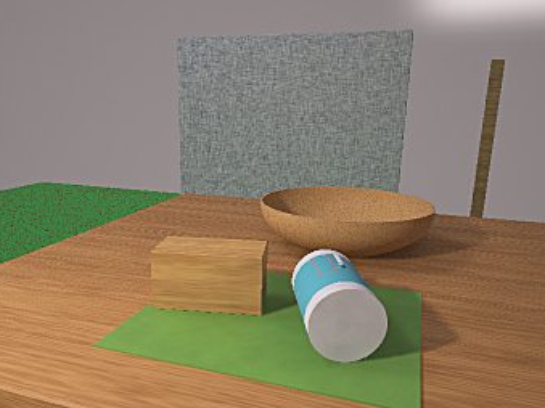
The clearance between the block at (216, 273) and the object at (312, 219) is 11.0cm.
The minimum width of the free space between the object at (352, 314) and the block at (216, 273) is 2.7cm.
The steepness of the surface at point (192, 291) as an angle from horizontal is 90 deg.
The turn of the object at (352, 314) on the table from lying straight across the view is 85 deg.
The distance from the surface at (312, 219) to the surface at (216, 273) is 18.0cm.
